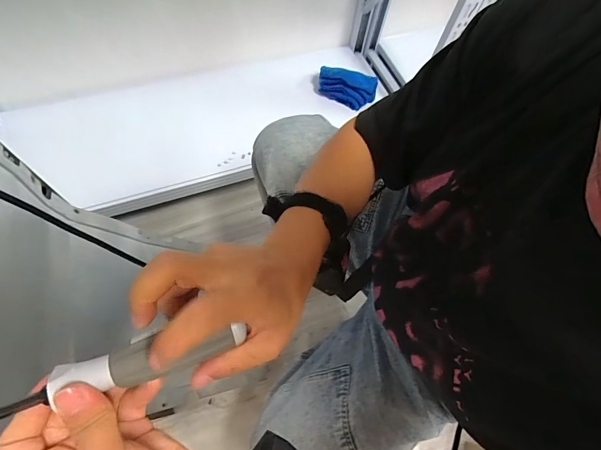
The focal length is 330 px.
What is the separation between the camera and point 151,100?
102.7 centimetres

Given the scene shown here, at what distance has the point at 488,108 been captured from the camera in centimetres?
25.2

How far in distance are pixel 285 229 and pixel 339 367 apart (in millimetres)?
339

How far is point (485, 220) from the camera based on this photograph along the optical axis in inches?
10.56

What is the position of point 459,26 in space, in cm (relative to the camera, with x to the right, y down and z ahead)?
(34.6, -43.1, 71.2)

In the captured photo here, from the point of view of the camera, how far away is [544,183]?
0.227 metres

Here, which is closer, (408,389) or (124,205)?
(408,389)

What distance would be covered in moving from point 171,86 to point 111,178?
41.4cm

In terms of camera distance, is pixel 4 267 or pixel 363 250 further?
pixel 363 250

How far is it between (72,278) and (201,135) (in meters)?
0.804

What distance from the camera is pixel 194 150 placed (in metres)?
1.180

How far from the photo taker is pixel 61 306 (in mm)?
431

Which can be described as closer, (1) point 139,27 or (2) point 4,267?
(2) point 4,267

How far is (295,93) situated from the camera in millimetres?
1080

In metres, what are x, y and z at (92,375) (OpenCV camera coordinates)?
(-0.123, 0.090, 0.195)

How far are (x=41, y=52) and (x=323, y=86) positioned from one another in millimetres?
746

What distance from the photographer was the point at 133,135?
1098 millimetres

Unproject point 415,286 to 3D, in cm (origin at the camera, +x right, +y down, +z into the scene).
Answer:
(12.2, 6.5, 34.8)

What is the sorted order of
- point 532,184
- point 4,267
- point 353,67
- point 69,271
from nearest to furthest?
point 532,184
point 4,267
point 69,271
point 353,67

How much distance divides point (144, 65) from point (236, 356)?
1019 mm

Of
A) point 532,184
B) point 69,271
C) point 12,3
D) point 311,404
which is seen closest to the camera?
point 532,184

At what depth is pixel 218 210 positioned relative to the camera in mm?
965

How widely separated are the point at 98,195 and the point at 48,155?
0.197m
